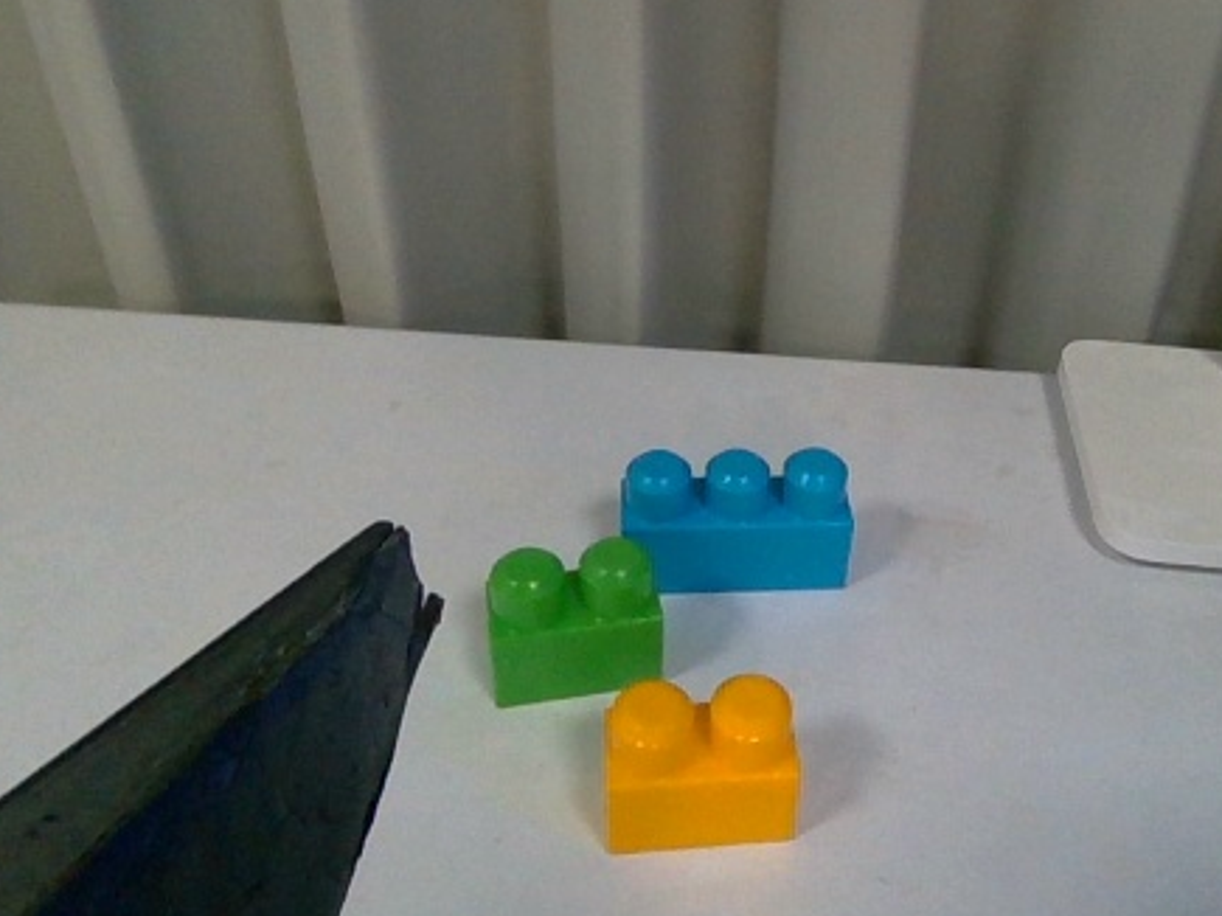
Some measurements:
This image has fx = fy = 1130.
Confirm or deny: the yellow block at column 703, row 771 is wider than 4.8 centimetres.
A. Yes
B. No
A. Yes
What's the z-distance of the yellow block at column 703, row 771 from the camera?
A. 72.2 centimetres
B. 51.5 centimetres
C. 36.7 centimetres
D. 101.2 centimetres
C. 36.7 centimetres
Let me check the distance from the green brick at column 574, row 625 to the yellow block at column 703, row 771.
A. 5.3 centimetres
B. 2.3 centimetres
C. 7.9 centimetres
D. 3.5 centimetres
C. 7.9 centimetres
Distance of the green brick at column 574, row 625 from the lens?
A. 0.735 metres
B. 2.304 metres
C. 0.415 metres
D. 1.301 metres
C. 0.415 metres
